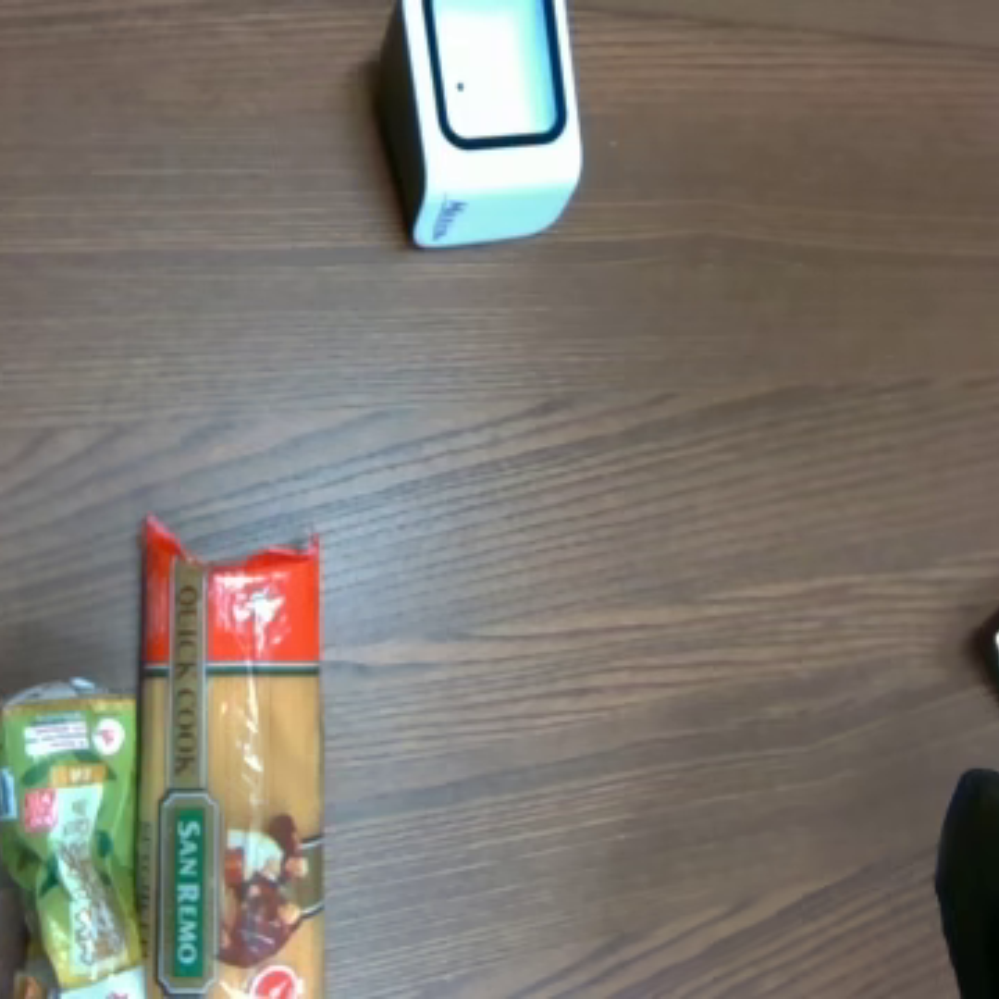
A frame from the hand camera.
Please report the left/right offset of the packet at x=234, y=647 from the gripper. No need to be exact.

left 9 cm

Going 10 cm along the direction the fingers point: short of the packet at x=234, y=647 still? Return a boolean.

true

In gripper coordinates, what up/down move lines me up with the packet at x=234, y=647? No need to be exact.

down 15 cm

